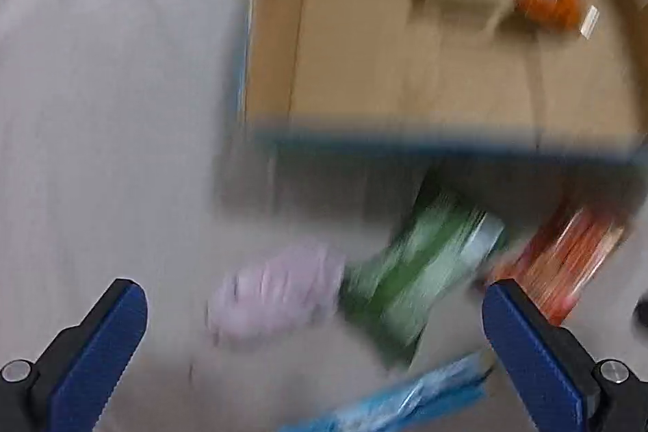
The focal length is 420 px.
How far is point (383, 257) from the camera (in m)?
0.28
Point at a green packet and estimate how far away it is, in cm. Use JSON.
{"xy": [419, 264], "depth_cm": 25.5}
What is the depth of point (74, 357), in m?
0.07
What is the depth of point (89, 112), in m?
0.34
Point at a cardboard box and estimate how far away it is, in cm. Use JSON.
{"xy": [281, 22], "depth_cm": 28.2}
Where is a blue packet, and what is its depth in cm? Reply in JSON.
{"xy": [379, 406], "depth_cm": 25.4}
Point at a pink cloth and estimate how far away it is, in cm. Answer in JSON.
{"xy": [274, 301], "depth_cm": 28.6}
